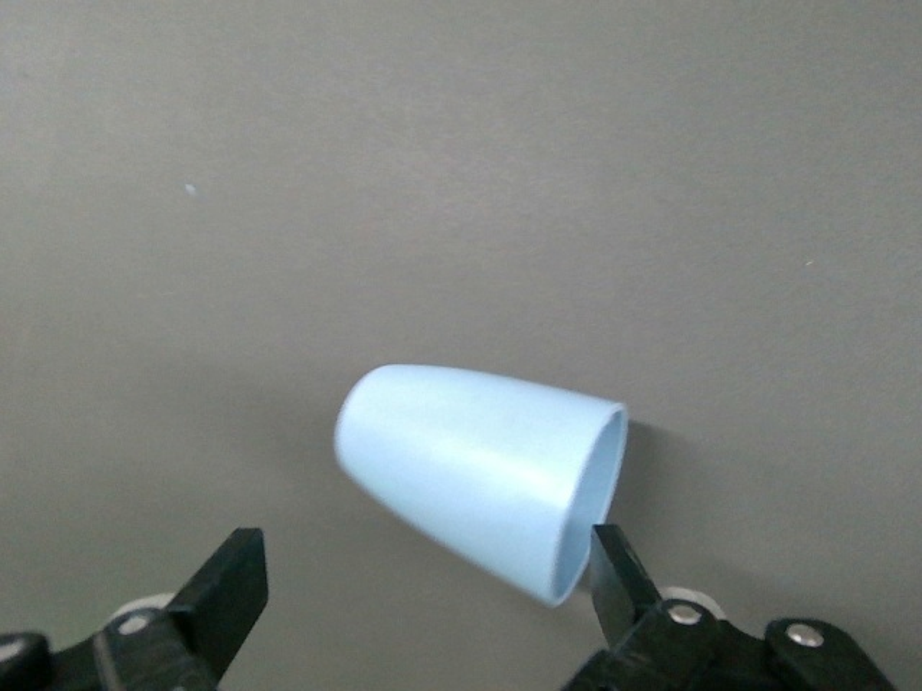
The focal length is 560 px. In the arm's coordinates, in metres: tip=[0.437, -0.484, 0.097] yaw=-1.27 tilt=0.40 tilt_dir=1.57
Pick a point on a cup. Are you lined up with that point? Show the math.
Cup: pixel (476, 482)
Where the gripper would land: (470, 532)
Error right in the picture ~ 0.003 m
Error up in the picture ~ 0.018 m
Picture right, in the arm's axes = (cos(yaw), sin(yaw)) = (cos(-1.27), sin(-1.27)) = (0.296, -0.955)
Picture up, in the arm's axes = (-sin(yaw), cos(yaw)) = (0.955, 0.296)
Move = error right * picture right + error up * picture up = 0.003 * (0.296, -0.955) + 0.018 * (0.955, 0.296) = (0.018, 0.002) m
Target = tip + move = (0.437, -0.484) + (0.018, 0.002) = (0.455, -0.482) m
Length of the move = sqrt(0.018**2 + 0.002**2) = 0.018 m
Lined up (within 0.02 m)? 0.018 < 0.02, so yes
